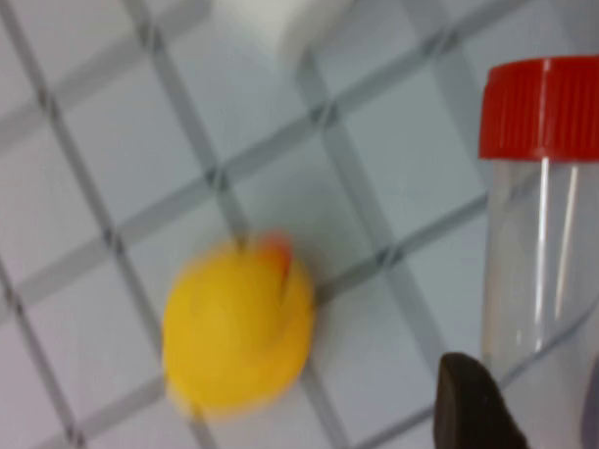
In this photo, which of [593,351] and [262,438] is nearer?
[593,351]

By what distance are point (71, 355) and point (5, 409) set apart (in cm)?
3.1

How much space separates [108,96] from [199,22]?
41 mm

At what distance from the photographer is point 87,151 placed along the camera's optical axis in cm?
21.1

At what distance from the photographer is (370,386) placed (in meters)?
0.202

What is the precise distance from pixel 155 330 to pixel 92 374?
27mm

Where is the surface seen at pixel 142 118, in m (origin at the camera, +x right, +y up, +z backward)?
(-0.055, 0.037, -0.209)

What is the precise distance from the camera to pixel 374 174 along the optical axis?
0.661 ft

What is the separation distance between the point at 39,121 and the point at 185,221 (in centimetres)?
6.4

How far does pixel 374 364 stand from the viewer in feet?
0.661

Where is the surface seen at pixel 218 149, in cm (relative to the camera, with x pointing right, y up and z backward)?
(-2.8, 2.6, -20.7)

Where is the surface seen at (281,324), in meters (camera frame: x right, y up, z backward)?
(-0.005, -0.031, -0.182)

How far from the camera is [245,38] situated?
20.6 cm

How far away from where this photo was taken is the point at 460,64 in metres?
0.199

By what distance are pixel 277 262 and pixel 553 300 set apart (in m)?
0.097

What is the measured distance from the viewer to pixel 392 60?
201 millimetres

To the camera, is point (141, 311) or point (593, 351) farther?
point (141, 311)

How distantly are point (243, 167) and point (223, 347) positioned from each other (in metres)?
0.065

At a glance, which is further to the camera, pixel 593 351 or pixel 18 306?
pixel 18 306

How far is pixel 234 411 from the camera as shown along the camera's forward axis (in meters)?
0.187

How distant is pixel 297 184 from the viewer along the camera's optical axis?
0.205 meters
